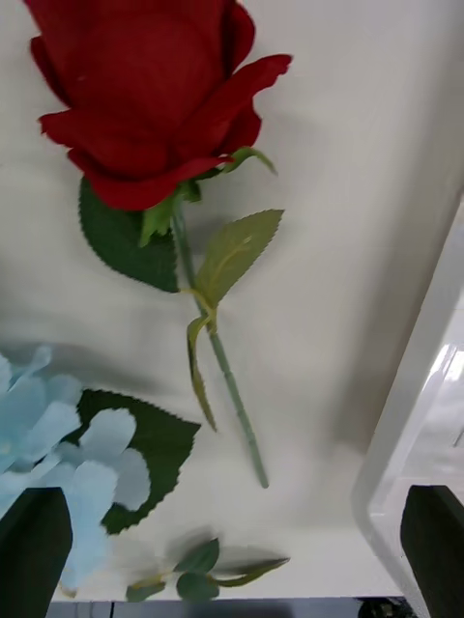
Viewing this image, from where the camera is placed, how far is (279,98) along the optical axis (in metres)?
0.170

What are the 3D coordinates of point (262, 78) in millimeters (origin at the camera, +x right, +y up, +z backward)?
(14, 89, -144)

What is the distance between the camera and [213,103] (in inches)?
5.74

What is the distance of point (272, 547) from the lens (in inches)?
13.42

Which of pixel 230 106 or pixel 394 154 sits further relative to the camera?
pixel 394 154

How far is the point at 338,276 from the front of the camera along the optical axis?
0.214m

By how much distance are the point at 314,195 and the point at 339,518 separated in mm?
278

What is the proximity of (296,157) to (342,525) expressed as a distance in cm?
31.0

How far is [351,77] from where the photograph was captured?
167mm

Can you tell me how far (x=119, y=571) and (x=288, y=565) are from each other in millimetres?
158

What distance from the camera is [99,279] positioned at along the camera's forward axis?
207 millimetres

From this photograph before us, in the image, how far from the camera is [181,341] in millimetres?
229

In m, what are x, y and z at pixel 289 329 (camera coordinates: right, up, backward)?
(0.038, -0.012, -0.229)

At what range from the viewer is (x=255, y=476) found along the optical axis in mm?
292

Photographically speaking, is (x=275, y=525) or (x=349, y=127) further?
(x=275, y=525)

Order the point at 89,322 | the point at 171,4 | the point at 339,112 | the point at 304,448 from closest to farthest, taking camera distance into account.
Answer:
1. the point at 171,4
2. the point at 339,112
3. the point at 89,322
4. the point at 304,448

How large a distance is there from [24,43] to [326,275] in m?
0.176

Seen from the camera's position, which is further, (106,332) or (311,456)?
(311,456)

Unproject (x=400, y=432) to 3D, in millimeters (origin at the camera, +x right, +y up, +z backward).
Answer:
(102, -71, -221)

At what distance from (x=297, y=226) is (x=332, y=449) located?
174 millimetres

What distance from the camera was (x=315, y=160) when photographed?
0.602 ft

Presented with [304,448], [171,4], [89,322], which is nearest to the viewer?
[171,4]
